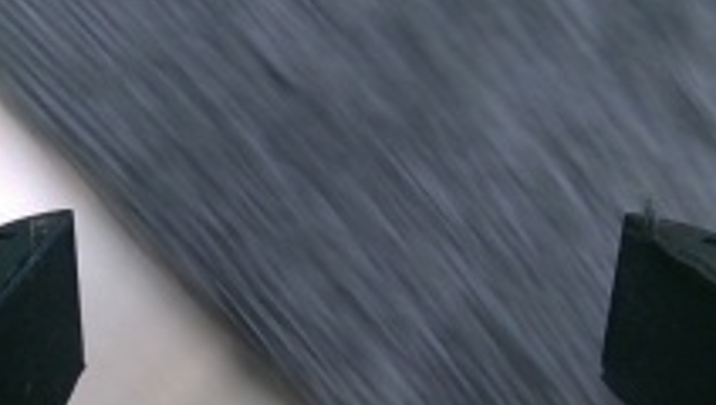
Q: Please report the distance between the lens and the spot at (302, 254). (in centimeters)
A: 13.9 centimeters.
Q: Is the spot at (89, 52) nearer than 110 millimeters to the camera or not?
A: No.
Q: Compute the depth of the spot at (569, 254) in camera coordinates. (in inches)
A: 5.7 inches.
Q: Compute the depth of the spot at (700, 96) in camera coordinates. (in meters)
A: 0.161 meters.
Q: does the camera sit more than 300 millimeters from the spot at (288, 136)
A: No.
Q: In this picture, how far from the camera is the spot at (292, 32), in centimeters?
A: 15.6 centimeters.
